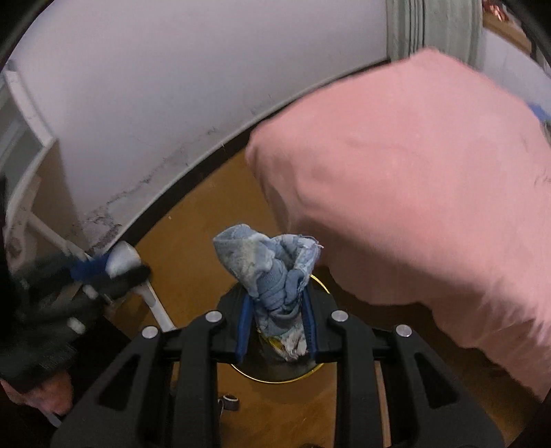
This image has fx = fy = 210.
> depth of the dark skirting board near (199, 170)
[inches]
37.3 in
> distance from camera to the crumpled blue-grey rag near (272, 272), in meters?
0.095 m
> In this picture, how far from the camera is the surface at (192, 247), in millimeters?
792 mm
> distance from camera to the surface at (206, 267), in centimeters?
73.7 cm
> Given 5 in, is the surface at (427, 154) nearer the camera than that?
No
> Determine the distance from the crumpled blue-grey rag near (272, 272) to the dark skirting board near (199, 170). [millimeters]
972 mm
